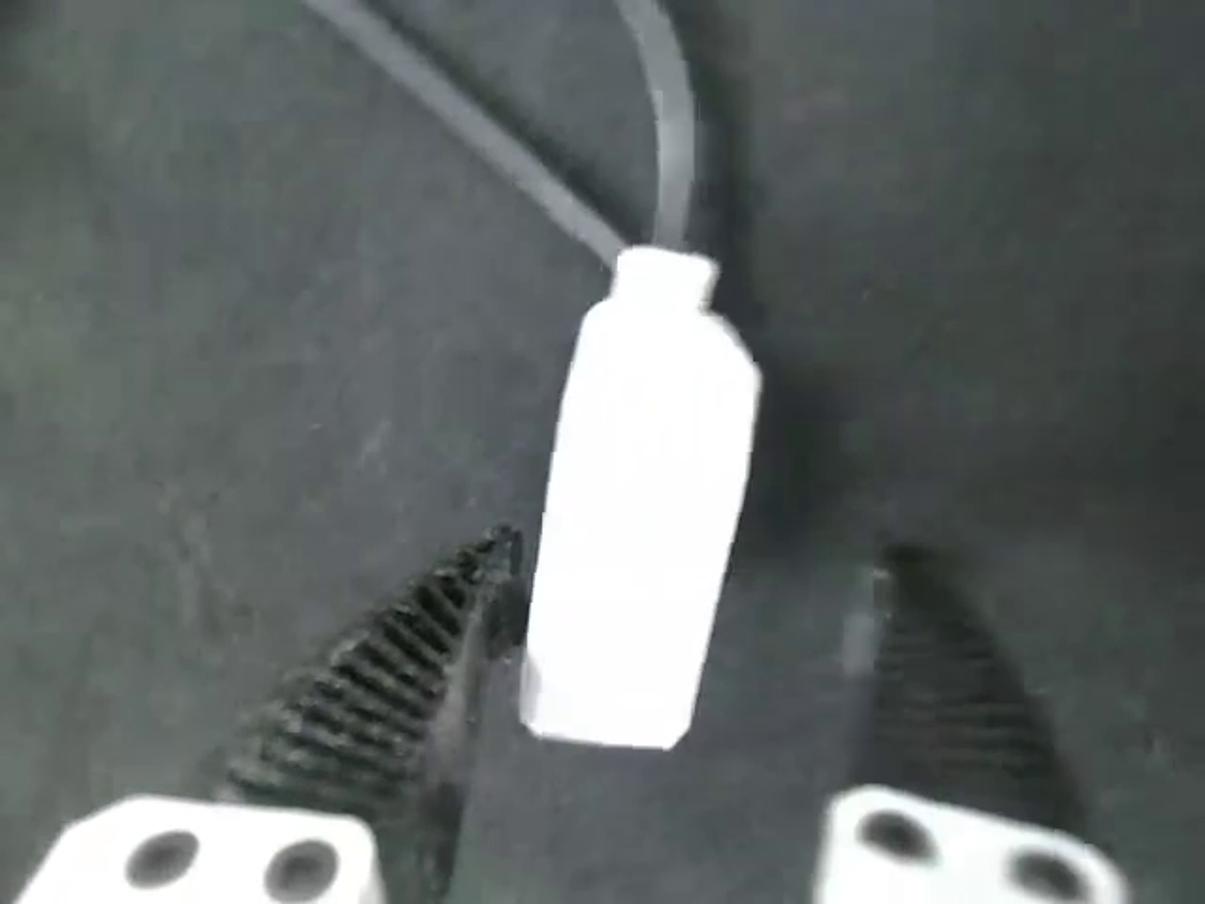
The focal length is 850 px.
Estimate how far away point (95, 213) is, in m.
0.115
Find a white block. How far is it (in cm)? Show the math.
Location: (641, 511)
Edges: (604, 744), (685, 255)
Span in the image = √((685 − 604)² + (744 − 255)²) = 496 px
Physical span ≈ 6.1 cm
Depth = focal length × physical span ÷ span in the image = 850 × 6.1 ÷ 496 = 10.5 cm
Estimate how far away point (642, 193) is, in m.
0.109
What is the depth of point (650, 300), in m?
0.096
